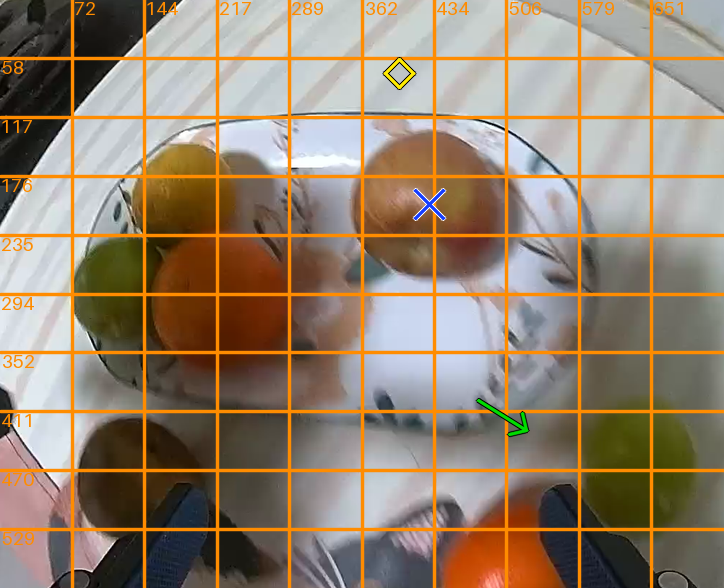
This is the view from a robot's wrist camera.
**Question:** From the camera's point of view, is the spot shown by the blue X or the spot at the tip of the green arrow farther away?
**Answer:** The spot at the tip of the green arrow

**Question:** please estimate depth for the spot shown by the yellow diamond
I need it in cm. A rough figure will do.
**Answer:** Approx. 27 centimetres

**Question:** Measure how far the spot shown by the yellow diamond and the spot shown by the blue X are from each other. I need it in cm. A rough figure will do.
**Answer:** Approx. 15 centimetres

